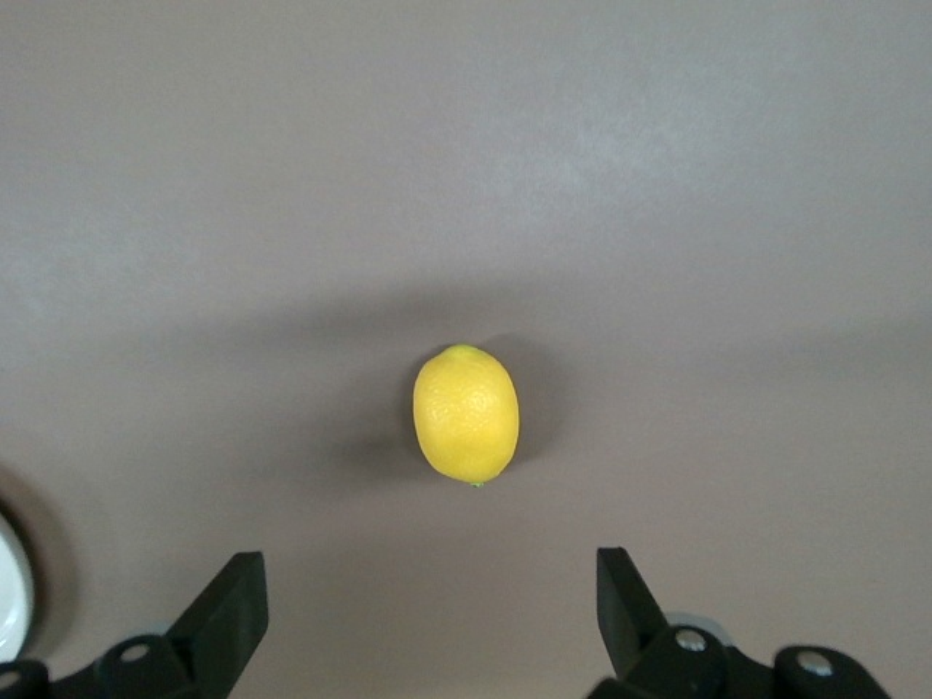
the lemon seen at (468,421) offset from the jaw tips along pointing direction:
17 cm
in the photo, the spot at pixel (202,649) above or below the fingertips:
Below
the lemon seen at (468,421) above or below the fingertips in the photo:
Above
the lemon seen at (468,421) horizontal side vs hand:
Right
